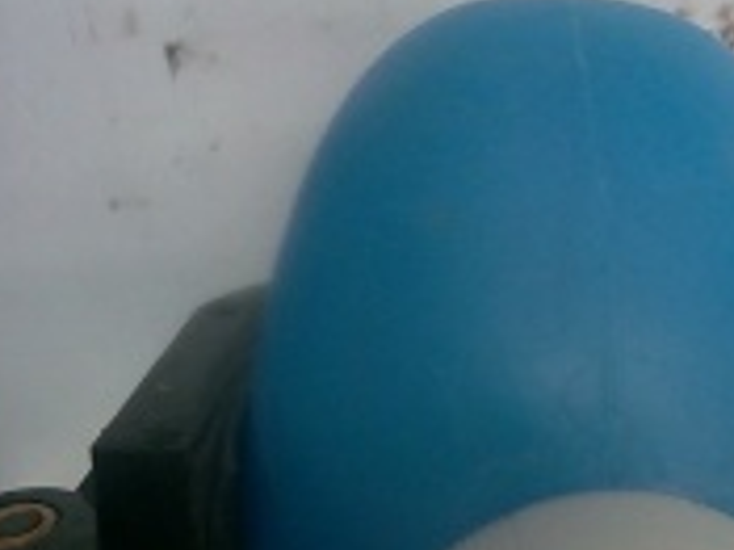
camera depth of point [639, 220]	0.079 metres
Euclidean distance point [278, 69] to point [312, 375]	0.173 metres
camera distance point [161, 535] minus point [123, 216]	-0.175 metres
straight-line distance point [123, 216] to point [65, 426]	0.063 metres
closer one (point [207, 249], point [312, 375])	Point [312, 375]
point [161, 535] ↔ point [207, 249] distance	0.180 metres
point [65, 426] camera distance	0.262 metres
